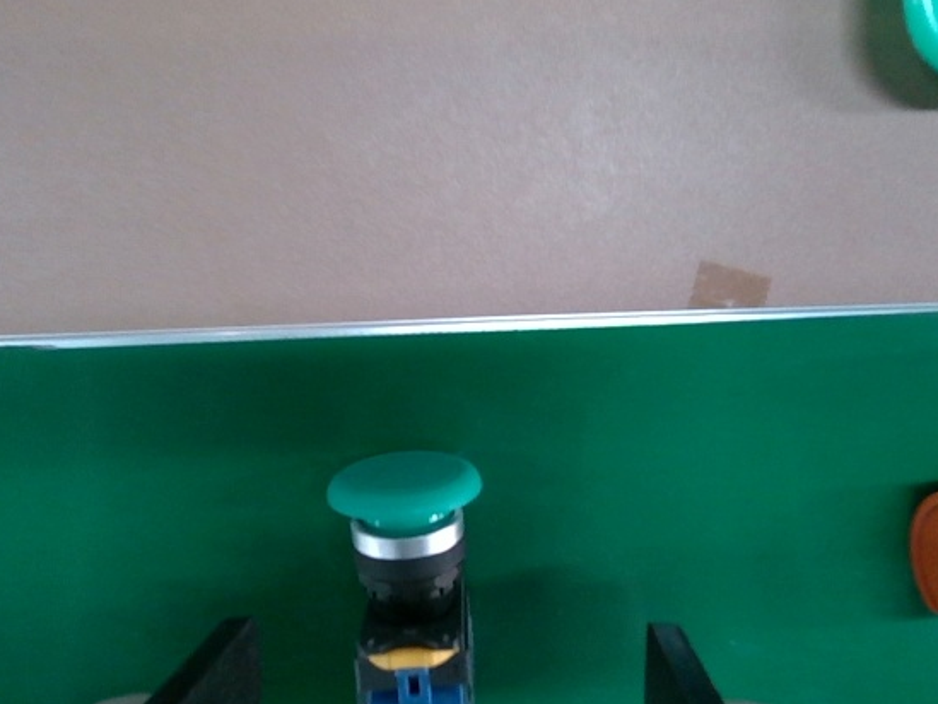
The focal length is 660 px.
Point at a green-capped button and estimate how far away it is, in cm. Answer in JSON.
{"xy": [404, 491], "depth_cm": 16.8}
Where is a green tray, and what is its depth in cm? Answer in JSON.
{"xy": [715, 477], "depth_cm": 19.1}
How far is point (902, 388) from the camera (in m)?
0.190
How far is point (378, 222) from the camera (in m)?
0.240
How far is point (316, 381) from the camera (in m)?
0.179
